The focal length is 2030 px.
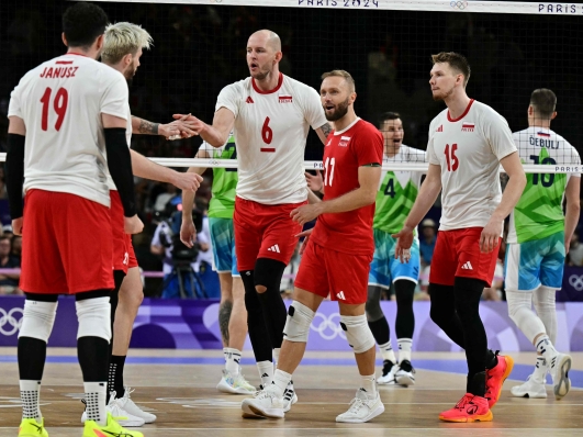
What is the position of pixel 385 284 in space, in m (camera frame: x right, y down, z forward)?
(0.97, 0.68, 20.79)

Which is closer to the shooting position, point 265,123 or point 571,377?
point 265,123

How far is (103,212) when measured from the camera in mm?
10601

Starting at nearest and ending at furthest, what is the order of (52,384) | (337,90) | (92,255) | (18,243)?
(92,255) < (337,90) < (52,384) < (18,243)

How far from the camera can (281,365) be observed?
1357 cm

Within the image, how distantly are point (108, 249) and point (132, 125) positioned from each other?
283 cm

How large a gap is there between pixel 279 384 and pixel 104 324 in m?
2.99

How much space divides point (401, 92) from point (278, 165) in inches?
964

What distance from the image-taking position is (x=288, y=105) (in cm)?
1523

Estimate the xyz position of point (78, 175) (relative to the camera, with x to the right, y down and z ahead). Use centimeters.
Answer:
(-110, -22, 1049)

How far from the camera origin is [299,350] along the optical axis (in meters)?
13.5

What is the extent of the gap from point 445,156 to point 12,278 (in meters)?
16.5

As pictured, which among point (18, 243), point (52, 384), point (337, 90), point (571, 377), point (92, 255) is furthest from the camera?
point (18, 243)

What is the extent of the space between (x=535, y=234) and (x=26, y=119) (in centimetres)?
884

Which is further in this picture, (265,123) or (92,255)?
(265,123)

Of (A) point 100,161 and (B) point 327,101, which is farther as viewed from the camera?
(B) point 327,101

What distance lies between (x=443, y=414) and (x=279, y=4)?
6.45m

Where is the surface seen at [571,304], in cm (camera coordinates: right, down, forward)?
(426, 131, 3088)

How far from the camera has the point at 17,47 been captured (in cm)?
3678

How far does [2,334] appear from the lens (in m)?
28.0

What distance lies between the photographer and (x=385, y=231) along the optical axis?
21119 millimetres

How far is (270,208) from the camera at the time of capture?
595 inches

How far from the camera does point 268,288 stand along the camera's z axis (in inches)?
572
